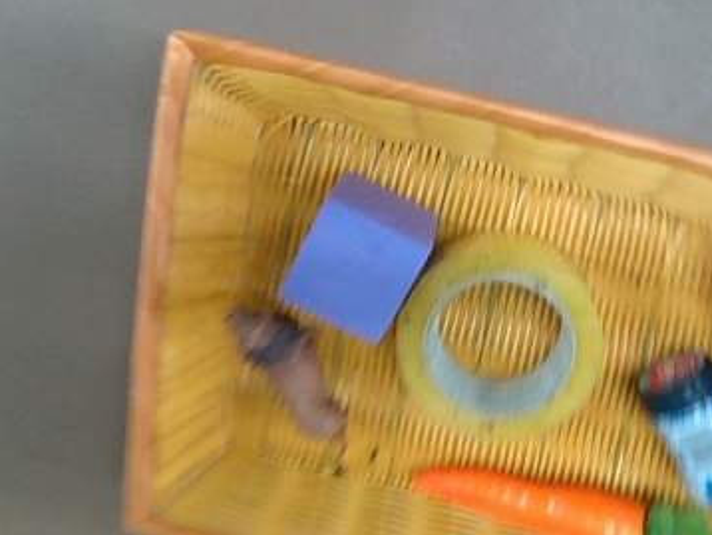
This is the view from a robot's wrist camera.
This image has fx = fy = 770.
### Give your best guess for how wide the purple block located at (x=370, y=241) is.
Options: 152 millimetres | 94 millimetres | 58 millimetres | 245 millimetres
58 millimetres

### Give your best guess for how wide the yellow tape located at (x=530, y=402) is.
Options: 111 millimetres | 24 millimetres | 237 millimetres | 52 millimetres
111 millimetres

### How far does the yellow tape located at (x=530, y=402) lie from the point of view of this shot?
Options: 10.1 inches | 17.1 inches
17.1 inches

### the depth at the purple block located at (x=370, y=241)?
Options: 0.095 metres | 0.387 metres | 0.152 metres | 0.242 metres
0.387 metres

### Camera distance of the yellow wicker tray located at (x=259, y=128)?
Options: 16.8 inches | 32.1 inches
16.8 inches

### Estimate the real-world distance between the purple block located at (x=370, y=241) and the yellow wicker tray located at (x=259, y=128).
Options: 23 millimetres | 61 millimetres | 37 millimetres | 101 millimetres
101 millimetres

